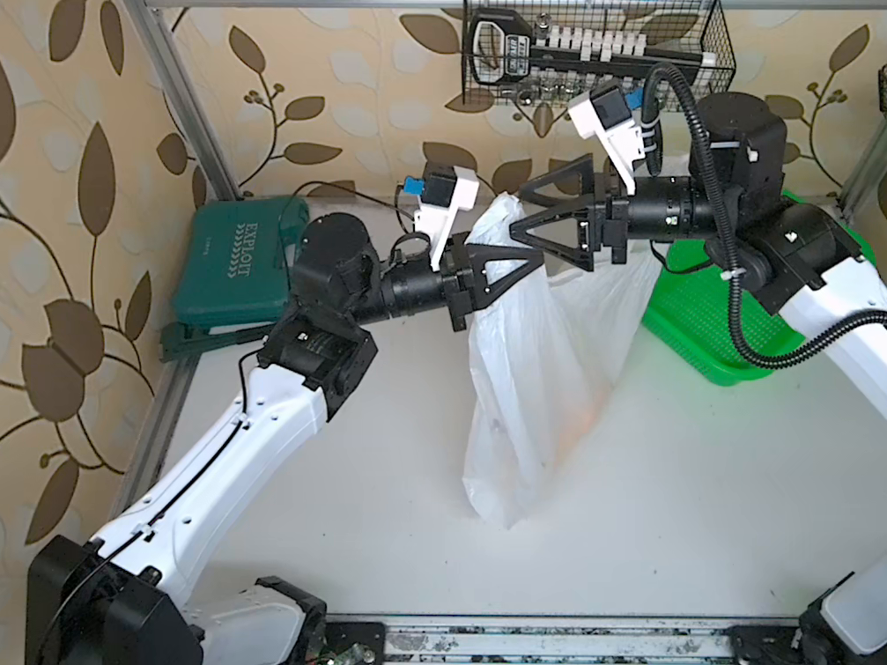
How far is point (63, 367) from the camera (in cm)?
82.6
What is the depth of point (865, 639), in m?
0.615
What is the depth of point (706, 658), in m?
0.765
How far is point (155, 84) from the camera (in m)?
1.039
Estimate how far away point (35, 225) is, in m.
0.763
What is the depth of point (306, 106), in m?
1.116
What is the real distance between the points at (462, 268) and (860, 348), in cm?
31.9
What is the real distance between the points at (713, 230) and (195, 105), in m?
0.919
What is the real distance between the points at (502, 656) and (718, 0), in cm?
90.5
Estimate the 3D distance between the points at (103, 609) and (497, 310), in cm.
38.8
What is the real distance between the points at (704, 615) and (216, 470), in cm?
62.0
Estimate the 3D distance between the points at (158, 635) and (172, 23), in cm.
90.8
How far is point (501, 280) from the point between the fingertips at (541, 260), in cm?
4.4
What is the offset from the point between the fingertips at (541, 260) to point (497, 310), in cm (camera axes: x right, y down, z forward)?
-4.3, 5.0, 1.3
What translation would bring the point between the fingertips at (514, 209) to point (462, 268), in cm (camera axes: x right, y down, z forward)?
-4.7, 5.5, -2.8
